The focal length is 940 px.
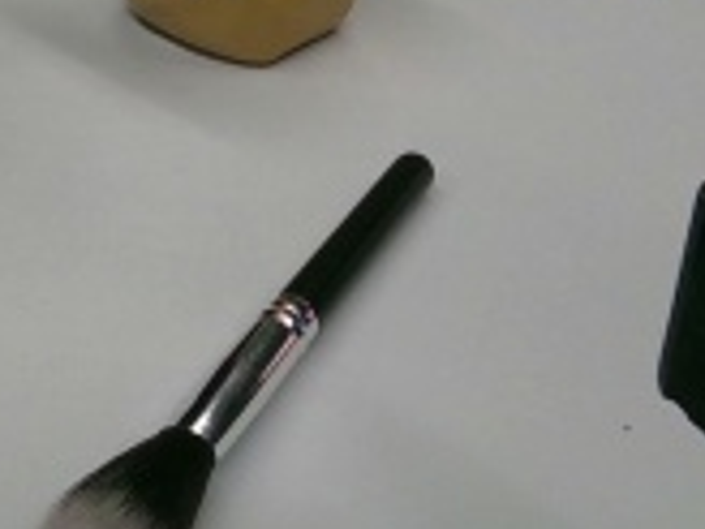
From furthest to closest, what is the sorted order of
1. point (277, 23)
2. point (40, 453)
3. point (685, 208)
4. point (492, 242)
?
point (277, 23), point (685, 208), point (492, 242), point (40, 453)

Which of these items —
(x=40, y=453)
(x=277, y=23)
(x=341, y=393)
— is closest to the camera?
(x=40, y=453)

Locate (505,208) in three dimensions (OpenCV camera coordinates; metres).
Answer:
(0.039, -0.016, 0.267)

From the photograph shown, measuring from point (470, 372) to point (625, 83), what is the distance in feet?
0.501

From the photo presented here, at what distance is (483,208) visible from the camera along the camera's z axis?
0.266 meters

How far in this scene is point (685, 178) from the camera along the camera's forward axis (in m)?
0.290

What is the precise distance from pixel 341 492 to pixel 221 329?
0.162 ft

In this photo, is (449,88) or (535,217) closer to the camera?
(535,217)

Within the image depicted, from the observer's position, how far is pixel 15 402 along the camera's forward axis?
0.632ft

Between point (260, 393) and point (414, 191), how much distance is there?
0.084 m

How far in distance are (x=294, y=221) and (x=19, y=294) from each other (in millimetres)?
76

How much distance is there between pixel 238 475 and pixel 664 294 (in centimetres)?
11.8

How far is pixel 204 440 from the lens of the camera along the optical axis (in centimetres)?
17.7

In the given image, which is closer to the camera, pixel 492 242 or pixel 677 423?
pixel 677 423

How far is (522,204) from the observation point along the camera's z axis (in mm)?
271

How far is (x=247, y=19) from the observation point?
30.1cm

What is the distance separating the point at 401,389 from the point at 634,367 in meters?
0.052

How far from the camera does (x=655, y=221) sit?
0.889ft

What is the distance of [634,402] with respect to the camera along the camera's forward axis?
21.9 cm

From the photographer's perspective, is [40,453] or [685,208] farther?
[685,208]

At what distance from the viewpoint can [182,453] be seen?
173 mm

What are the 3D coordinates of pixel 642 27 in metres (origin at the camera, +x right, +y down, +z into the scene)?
(0.103, -0.087, 0.364)

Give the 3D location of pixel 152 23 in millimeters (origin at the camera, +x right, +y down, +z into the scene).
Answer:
(-70, -85, 321)
